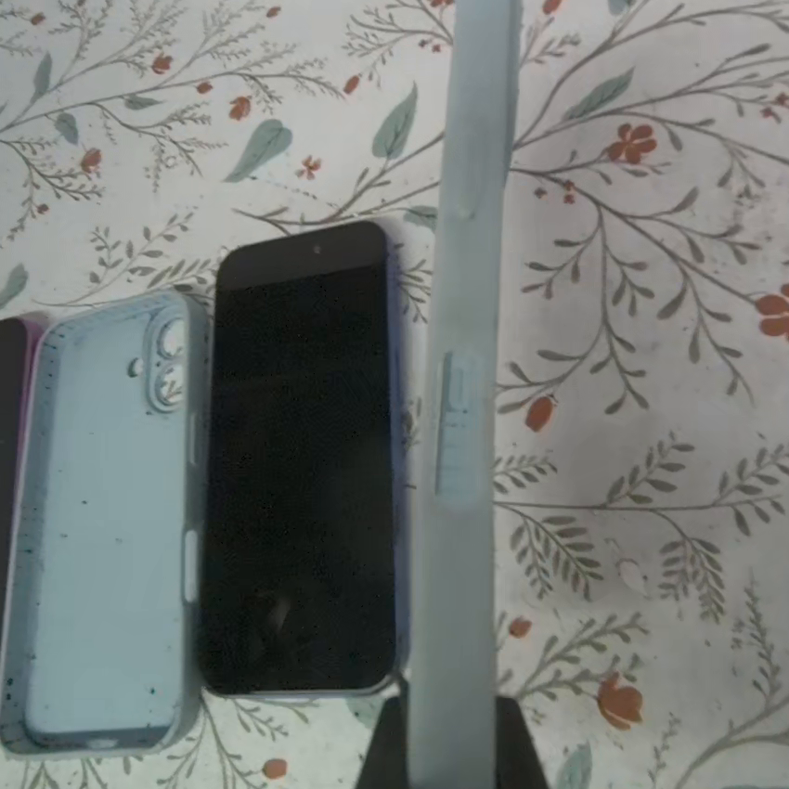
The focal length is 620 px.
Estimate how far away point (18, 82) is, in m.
0.316
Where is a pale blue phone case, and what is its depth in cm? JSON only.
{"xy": [466, 299], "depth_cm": 9.3}
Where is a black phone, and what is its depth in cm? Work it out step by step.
Location: (303, 462)
Edge pixels: (299, 695), (307, 234)
Apparent size = √((307 - 299)² + (695 - 234)²) = 461 px
Physical size ≈ 14.6 cm
Depth = focal length × physical size / apparent size = 620 × 14.6 / 461 = 19.6 cm
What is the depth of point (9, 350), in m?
0.253
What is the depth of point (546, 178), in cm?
22.1
